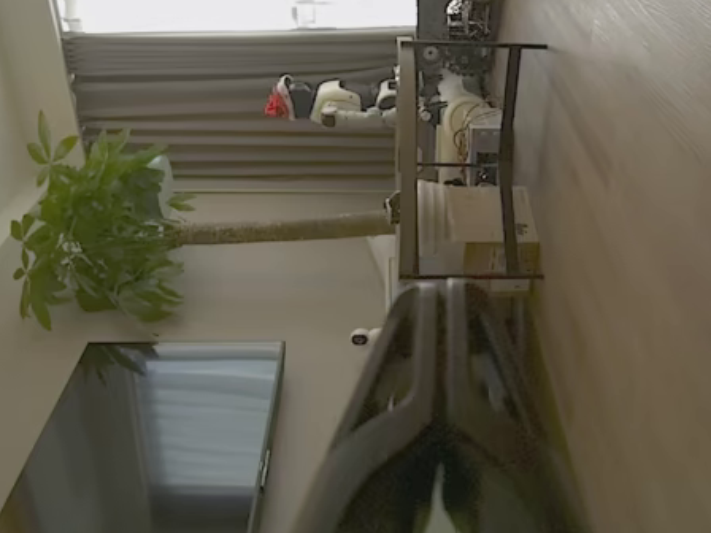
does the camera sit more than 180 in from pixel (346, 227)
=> no
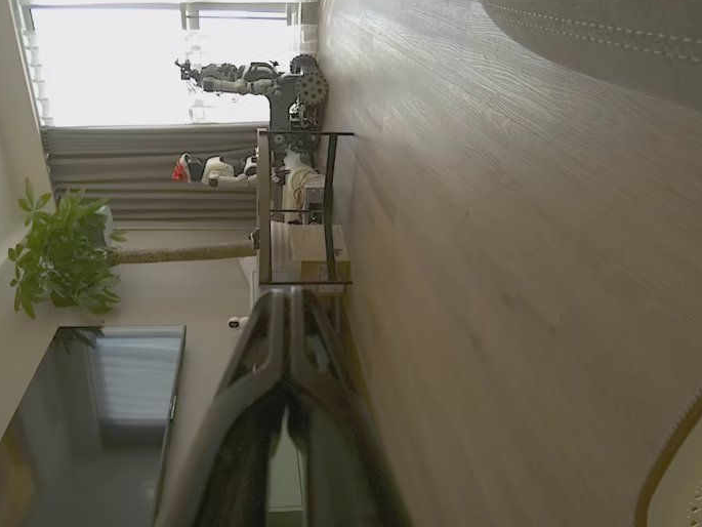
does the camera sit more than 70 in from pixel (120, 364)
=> yes
